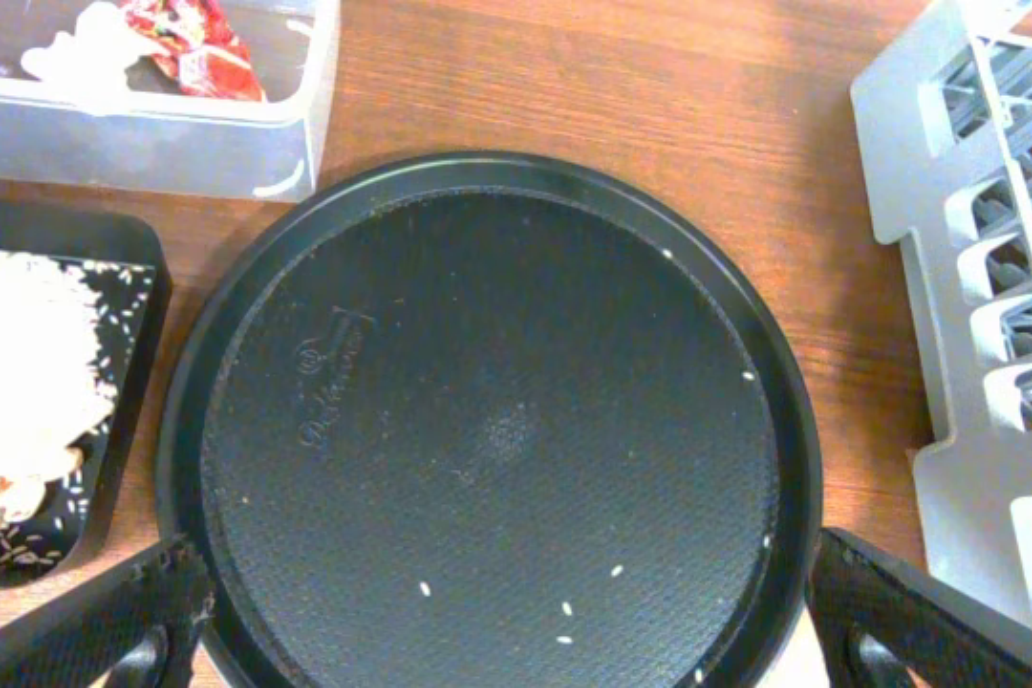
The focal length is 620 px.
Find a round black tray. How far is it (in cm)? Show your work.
Position in the image: (494, 421)
Endpoints: (163, 420), (813, 420)
Apparent span = 813 - 163 = 650 px
Physical span ~ 36.1 cm
Distance from the camera = focal length * physical span / apparent span = 620 * 36.1 / 650 = 34.4 cm
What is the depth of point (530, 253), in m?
0.395
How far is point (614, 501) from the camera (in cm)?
34.9
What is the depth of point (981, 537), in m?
0.334
